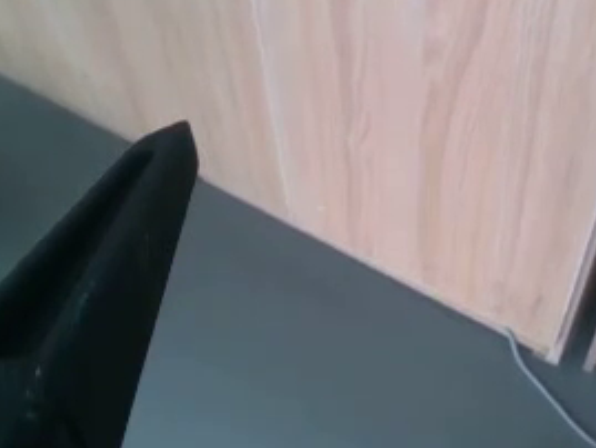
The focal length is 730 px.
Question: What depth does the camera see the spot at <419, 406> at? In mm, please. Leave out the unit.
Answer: 1017

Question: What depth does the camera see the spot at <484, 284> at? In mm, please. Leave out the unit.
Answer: 945

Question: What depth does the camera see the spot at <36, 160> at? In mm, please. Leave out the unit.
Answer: 1346

